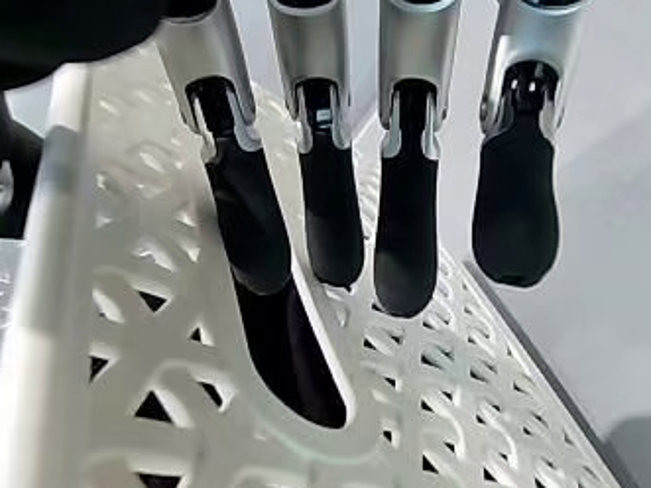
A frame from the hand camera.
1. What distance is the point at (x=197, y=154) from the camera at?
I'd say 13.7 centimeters.
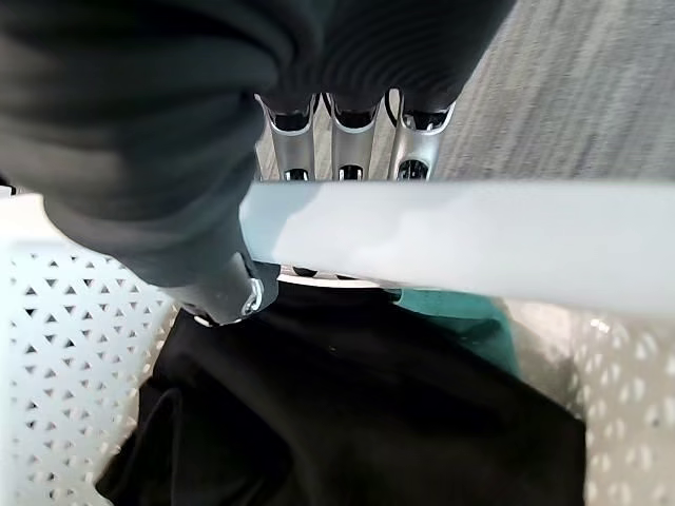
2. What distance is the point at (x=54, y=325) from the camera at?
I'd say 16.2 centimeters.
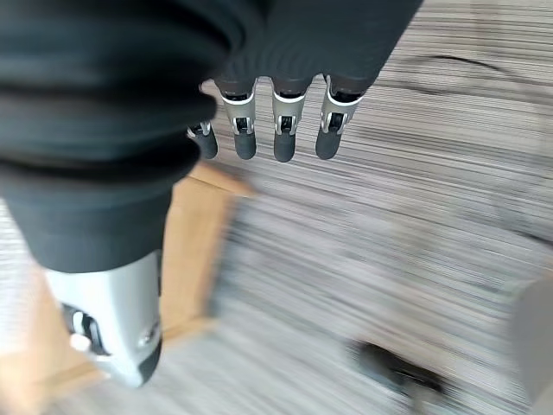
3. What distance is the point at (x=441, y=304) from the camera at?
I'd say 53.5 centimeters.
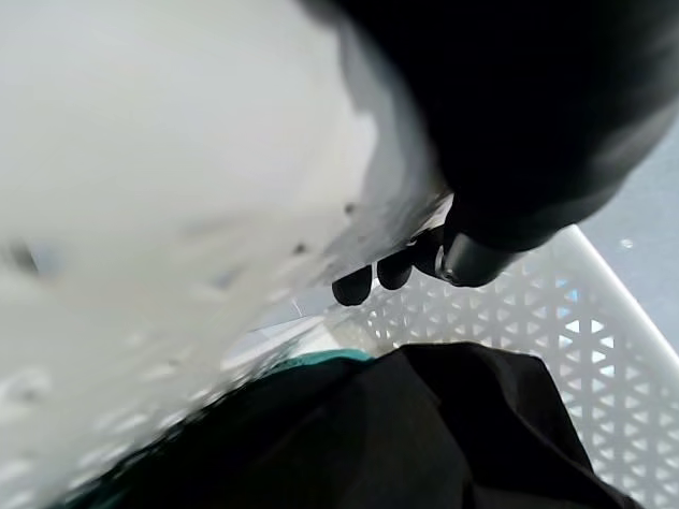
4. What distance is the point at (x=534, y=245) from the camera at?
I'd say 7.6 centimeters.
